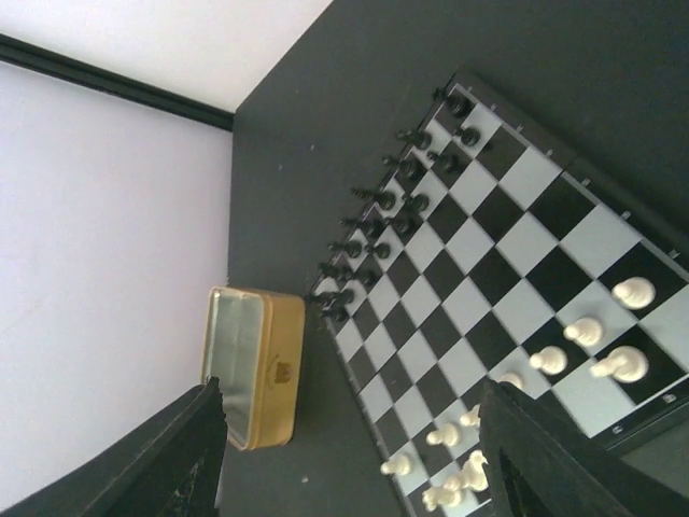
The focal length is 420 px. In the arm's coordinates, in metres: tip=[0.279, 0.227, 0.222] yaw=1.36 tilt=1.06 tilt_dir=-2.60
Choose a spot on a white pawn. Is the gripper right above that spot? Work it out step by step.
White pawn: pixel (626, 363)
Going straight down, the gripper lands at: (652, 379)
Gap right in the image ~ -0.007 m
Gap up in the image ~ 0.009 m
Image right, in the arm's axes = (cos(yaw), sin(yaw)) = (cos(1.36), sin(1.36)) = (0.209, 0.978)
Image up, in the arm's axes = (-sin(yaw), cos(yaw)) = (-0.978, 0.209)
Move = gap right * image right + gap up * image up = -0.007 * (0.209, 0.978) + 0.009 * (-0.978, 0.209) = (-0.010, -0.005) m
Target = tip + move = (0.279, 0.227) + (-0.010, -0.005) = (0.269, 0.222) m
Length of the move = sqrt((-0.010)**2 + (-0.005)**2) = 0.011 m
Lined up (within 0.02 m)? 0.011 < 0.02, so yes
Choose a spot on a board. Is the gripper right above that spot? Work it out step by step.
Board: pixel (520, 247)
Going straight down, the gripper lands at: (652, 379)
Gap right in the image ~ -0.063 m
Gap up in the image ~ 0.085 m
Image right, in the arm's axes = (cos(yaw), sin(yaw)) = (cos(1.36), sin(1.36)) = (0.209, 0.978)
Image up, in the arm's axes = (-sin(yaw), cos(yaw)) = (-0.978, 0.209)
Move = gap right * image right + gap up * image up = -0.063 * (0.209, 0.978) + 0.085 * (-0.978, 0.209) = (-0.096, -0.044) m
Target = tip + move = (0.279, 0.227) + (-0.096, -0.044) = (0.183, 0.183) m
Length of the move = sqrt((-0.096)**2 + (-0.044)**2) = 0.106 m
Lined up (within 0.02 m)? 0.106 >= 0.02, so no
